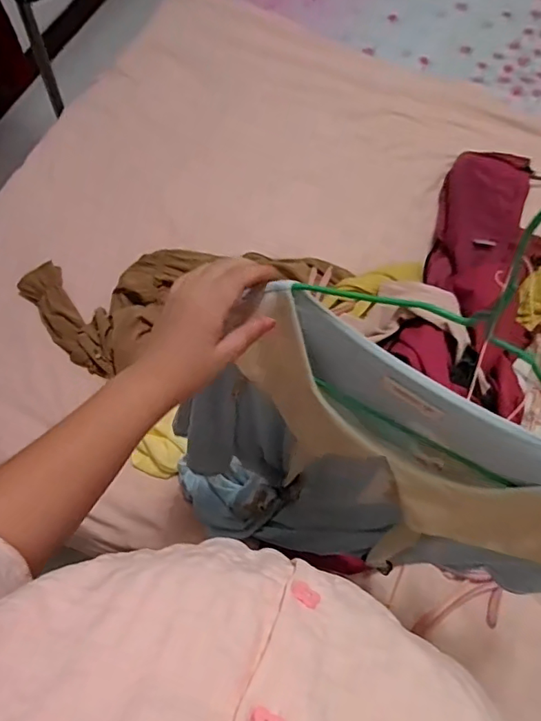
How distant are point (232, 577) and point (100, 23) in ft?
7.124

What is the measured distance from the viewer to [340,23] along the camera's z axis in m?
1.223

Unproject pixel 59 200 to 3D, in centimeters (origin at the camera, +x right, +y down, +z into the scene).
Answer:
(-41.4, -30.2, 100.7)

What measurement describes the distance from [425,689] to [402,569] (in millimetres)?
619

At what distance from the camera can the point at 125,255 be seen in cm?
100.8

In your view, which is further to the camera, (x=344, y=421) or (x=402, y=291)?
(x=402, y=291)

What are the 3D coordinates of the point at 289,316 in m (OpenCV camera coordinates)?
(0.013, -0.032, 0.430)

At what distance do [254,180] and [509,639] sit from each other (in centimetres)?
94.4

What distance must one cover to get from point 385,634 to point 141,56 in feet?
3.777

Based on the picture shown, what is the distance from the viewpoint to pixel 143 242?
102.4 cm

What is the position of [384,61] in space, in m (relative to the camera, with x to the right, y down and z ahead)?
(0.230, -0.612, 1.194)

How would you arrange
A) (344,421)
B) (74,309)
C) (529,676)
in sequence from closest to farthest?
1. (344,421)
2. (529,676)
3. (74,309)

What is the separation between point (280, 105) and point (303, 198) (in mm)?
193

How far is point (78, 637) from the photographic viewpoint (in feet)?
0.683

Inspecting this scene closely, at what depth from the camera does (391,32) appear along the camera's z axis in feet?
4.053

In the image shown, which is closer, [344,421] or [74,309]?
[344,421]

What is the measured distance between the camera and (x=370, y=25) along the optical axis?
48.66 inches

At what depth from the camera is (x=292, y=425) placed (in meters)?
0.529

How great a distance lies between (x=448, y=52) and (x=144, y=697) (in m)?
1.369

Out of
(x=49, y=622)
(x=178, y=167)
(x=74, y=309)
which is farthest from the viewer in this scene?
(x=178, y=167)

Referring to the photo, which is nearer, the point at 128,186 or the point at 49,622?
the point at 49,622

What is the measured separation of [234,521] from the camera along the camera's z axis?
79.7 cm

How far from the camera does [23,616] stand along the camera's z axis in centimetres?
21.0
